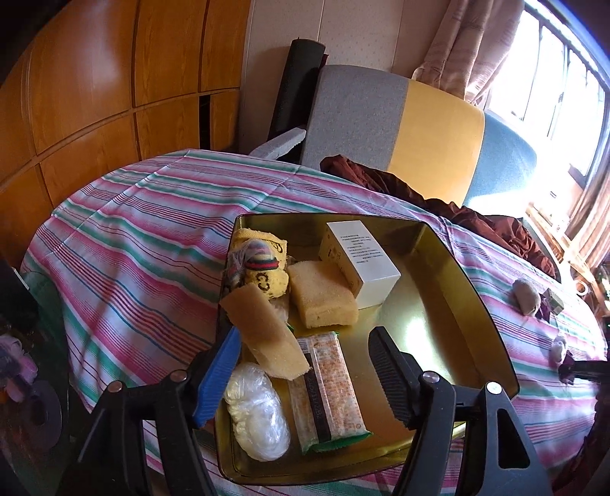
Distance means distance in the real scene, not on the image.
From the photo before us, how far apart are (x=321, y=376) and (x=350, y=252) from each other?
131mm

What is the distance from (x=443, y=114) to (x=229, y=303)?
1.069 m

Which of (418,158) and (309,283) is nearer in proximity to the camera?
(309,283)

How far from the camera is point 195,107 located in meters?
0.796

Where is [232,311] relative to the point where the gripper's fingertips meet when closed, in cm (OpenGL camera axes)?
(-5.1, 0.2, -3.3)

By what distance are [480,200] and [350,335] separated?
3.383 feet

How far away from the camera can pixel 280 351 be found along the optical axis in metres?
0.154

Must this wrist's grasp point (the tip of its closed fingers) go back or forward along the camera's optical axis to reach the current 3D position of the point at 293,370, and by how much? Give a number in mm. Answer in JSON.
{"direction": "forward", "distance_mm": 29}

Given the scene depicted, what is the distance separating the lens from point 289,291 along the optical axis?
245mm

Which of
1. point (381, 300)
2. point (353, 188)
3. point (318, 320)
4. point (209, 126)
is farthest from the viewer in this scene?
point (209, 126)

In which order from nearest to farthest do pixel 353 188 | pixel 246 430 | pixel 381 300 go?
pixel 246 430 → pixel 381 300 → pixel 353 188

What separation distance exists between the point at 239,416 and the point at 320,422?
6.0 centimetres

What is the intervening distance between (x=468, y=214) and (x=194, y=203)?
0.600 meters

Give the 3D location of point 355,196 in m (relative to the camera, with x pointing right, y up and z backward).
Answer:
(0.105, 0.143, -0.452)

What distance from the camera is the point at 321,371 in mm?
181

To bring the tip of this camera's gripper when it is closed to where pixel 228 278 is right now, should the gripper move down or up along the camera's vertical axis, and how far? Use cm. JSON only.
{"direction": "up", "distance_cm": 2.4}

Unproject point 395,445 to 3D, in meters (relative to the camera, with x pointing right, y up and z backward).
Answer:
(0.084, -0.161, -0.154)

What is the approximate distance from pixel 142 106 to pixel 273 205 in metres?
0.703

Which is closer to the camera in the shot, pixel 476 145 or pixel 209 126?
pixel 476 145

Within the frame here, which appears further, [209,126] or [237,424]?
[209,126]

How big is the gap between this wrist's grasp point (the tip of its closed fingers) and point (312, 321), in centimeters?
9.5

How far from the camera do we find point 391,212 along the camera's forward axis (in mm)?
429

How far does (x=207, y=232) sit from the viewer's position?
319mm

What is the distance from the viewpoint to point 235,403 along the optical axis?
14.3cm

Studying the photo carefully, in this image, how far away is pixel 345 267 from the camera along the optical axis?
0.819 ft

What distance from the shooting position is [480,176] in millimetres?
764

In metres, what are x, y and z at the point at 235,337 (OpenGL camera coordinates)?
(-0.033, -0.034, -0.106)
